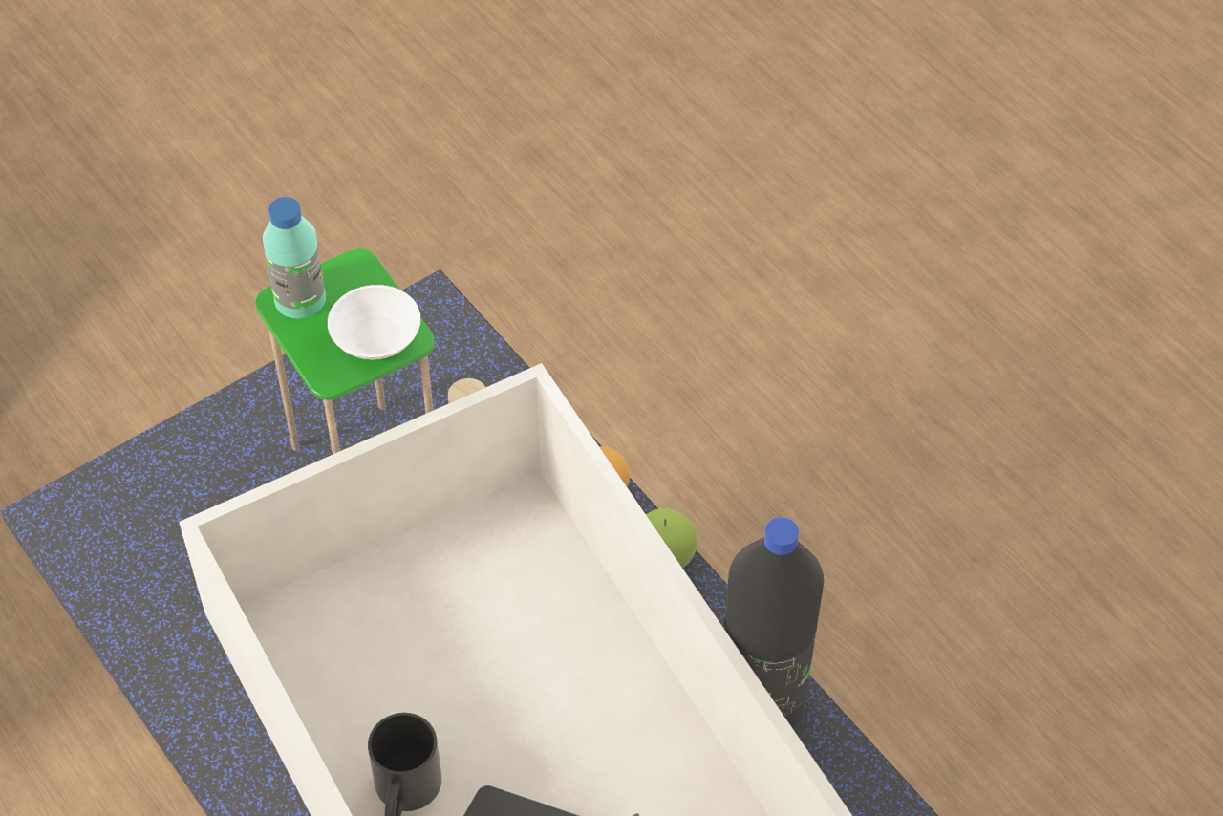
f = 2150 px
Where along the depth axis is the mug at 404,762, counting from the camera?

2.12 m or so.

Quick sanity check: the bottle at 776,612 more than 4 m out from the camera?

no

How far away from the viewer does the bowl at 374,321 sit?

About 2.13 m from the camera.

Taking depth into account, what's the distance between the bowl at 374,321 and the bottle at 776,612?

My estimate is 0.50 m.

Guess how far the spot at pixel 500,786 is from the lens.

Estimated at 2.10 m.

Between the mug at 404,762 and the spot at pixel 289,670, how far is it?

Somewhere around 0.16 m.

How far from the camera would you say the spot at pixel 289,670 is?

About 2.18 m from the camera.

Camera distance of the spot at pixel 307,712?

That's 2.15 m.

